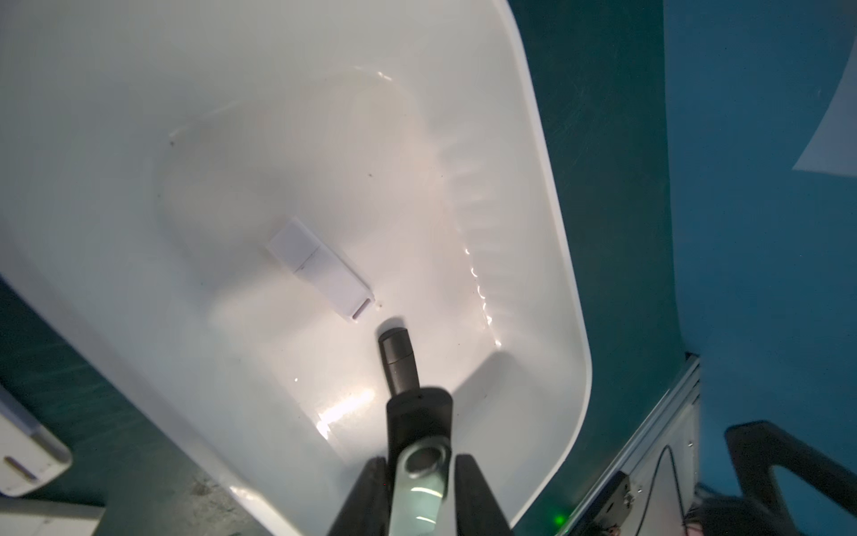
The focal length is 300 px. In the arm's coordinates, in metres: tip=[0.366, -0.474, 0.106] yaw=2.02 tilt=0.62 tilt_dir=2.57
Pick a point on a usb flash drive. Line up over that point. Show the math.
Usb flash drive: pixel (417, 413)
Where the gripper would land: (425, 447)
Gap right in the image: about -0.007 m
Gap up in the image: about 0.018 m
Image right, in the arm's axes = (cos(yaw), sin(yaw)) = (cos(2.02), sin(2.02)) = (-0.434, 0.901)
Image up, in the arm's axes = (-sin(yaw), cos(yaw)) = (-0.901, -0.434)
Move = gap right * image right + gap up * image up = -0.007 * (-0.434, 0.901) + 0.018 * (-0.901, -0.434) = (-0.013, -0.014) m
Goal = tip + move = (0.366, -0.474) + (-0.013, -0.014) = (0.353, -0.488) m
Distance to move = sqrt((-0.013)^2 + (-0.014)^2) = 0.019 m
Lined up to begin with (within 0.02 m)? 0.019 < 0.02, so yes
